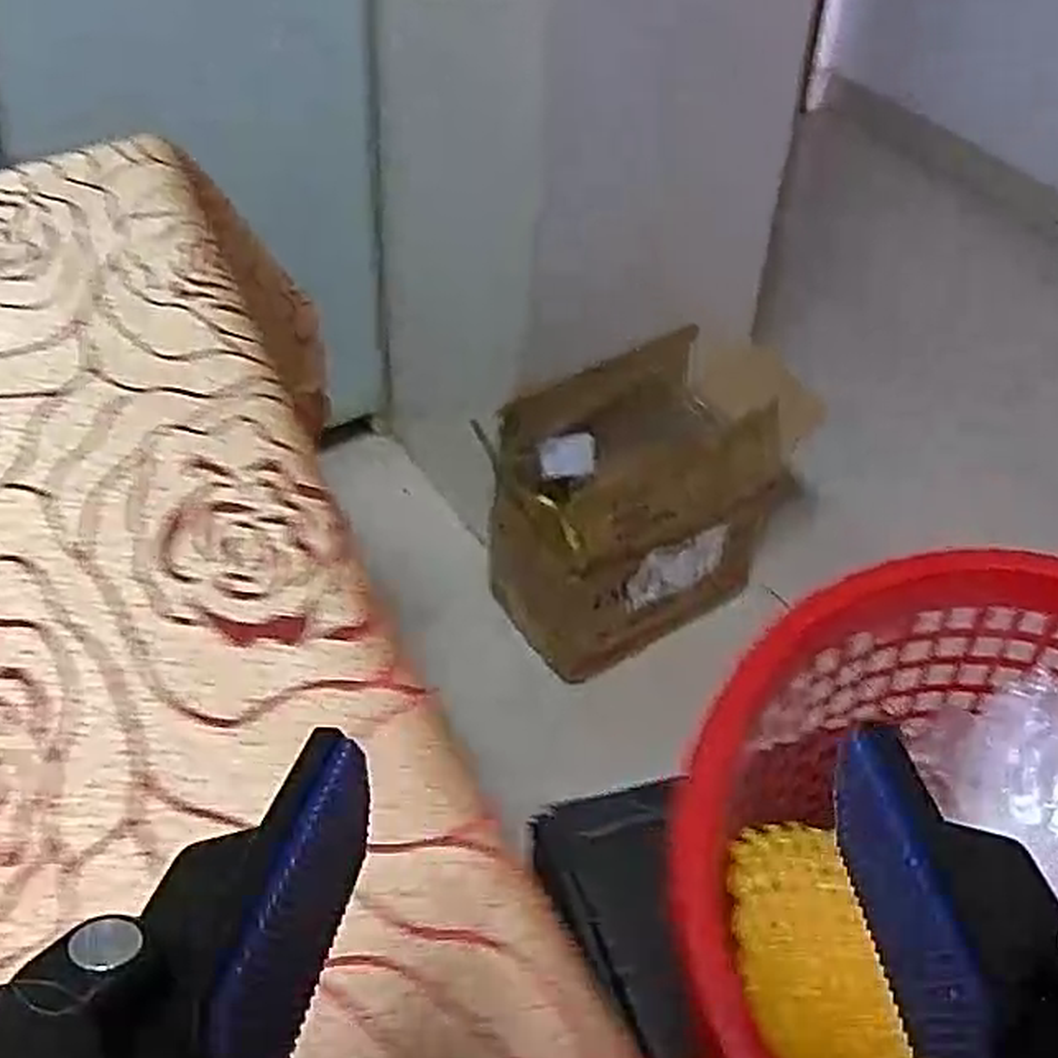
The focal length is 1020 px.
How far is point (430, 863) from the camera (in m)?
0.200
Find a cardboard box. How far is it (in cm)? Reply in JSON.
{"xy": [606, 560], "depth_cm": 94.0}
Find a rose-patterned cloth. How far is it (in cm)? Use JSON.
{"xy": [2, 426], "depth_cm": 27.8}
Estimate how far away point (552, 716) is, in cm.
101.4
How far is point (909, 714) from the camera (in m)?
0.310
